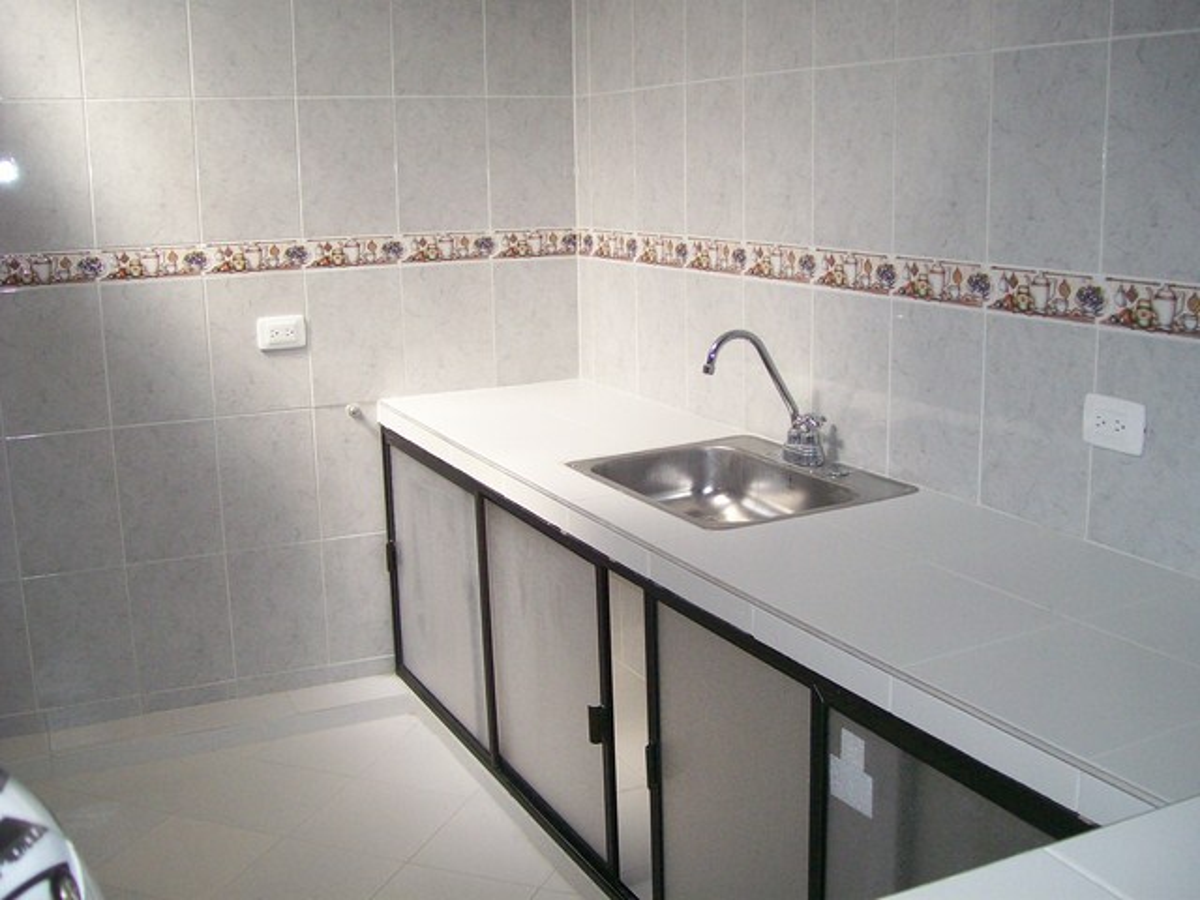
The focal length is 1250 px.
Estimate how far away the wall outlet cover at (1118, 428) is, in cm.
186.0
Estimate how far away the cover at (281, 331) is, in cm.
311.0
